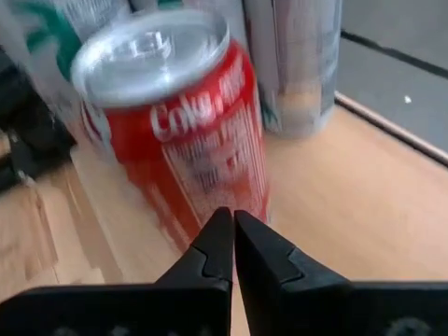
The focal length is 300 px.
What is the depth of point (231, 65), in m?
0.092
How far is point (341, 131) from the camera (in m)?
0.218
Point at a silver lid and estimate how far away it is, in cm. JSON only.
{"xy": [147, 56], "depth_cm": 9.6}
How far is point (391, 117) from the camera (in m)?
1.436
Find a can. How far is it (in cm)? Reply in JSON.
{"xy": [163, 79], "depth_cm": 8.6}
